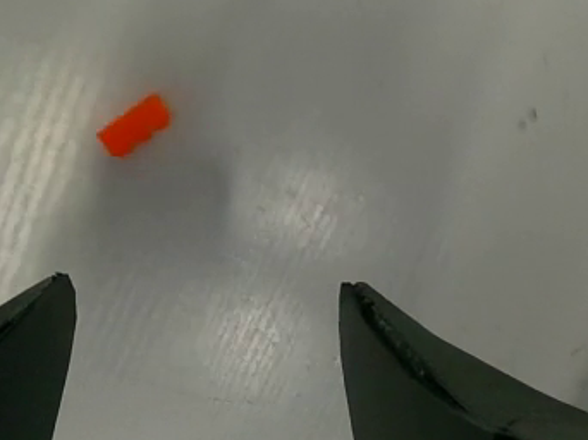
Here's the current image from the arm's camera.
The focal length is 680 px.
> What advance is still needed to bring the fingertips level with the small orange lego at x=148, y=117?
Estimated 0.08 m.
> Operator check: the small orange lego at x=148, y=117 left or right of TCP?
left
